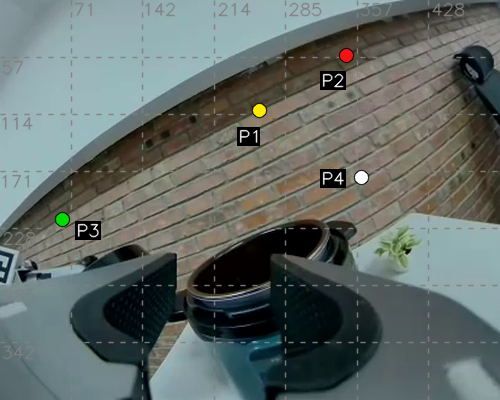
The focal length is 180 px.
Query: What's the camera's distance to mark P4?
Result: 55.9 centimetres
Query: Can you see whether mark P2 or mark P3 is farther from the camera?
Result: Mark P3
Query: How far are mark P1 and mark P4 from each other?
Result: 39.8 centimetres
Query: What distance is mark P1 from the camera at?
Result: 56.6 centimetres
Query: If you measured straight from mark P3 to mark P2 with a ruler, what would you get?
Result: 146.5 centimetres
